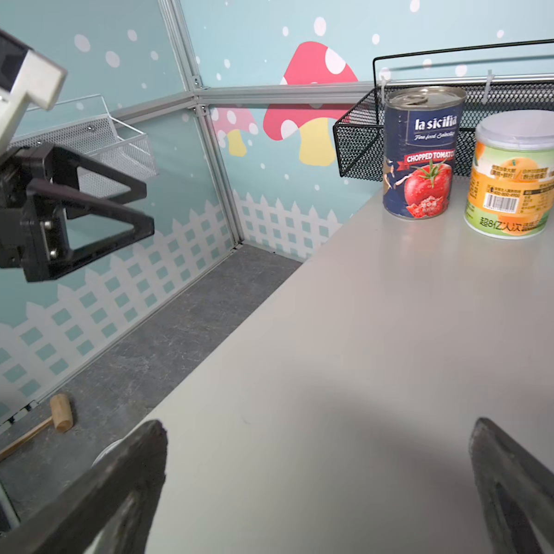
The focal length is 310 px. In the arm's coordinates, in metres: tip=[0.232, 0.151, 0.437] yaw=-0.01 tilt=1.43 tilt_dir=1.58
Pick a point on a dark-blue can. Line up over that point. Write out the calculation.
Dark-blue can: at (422, 112)
Where the gripper would land: (333, 536)
Error right in the picture: about 0.100 m
Error up in the picture: about 0.249 m
Picture right, in the arm's axes = (cos(yaw), sin(yaw)) = (cos(-0.01), sin(-0.01)) = (1.000, -0.010)
Picture up, in the arm's axes = (-sin(yaw), cos(yaw)) = (0.010, 1.000)
Move = error right * picture right + error up * picture up = 0.100 * (1.000, -0.010) + 0.249 * (0.010, 1.000) = (0.102, 0.248) m
Target = tip + move = (0.232, 0.151) + (0.102, 0.248) = (0.334, 0.399) m
Length of the move = sqrt(0.102^2 + 0.248^2) = 0.268 m
Already lined up (within 0.02 m)? 0.268 >= 0.02, so no
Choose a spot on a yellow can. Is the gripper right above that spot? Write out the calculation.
Yellow can: at (524, 139)
Where the gripper would land: (333, 536)
Error right in the picture: about 0.168 m
Error up in the picture: about 0.204 m
Picture right, in the arm's axes = (cos(yaw), sin(yaw)) = (cos(-0.01), sin(-0.01)) = (1.000, -0.010)
Picture up, in the arm's axes = (-sin(yaw), cos(yaw)) = (0.010, 1.000)
Move = error right * picture right + error up * picture up = 0.168 * (1.000, -0.010) + 0.204 * (0.010, 1.000) = (0.170, 0.202) m
Target = tip + move = (0.232, 0.151) + (0.170, 0.202) = (0.402, 0.353) m
Length of the move = sqrt(0.170^2 + 0.202^2) = 0.264 m
Lined up (within 0.02 m)? 0.264 >= 0.02, so no
